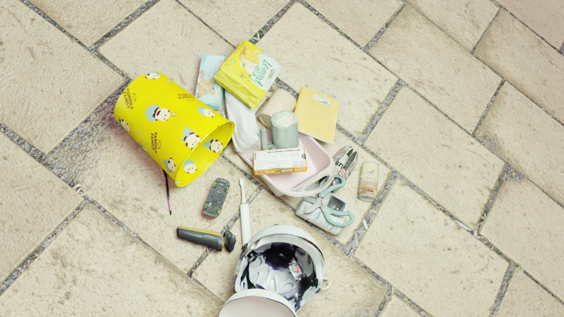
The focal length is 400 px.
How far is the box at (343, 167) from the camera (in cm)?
128.5
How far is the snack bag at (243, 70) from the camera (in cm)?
127.0
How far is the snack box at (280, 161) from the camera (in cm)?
117.5
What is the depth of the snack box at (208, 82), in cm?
126.2
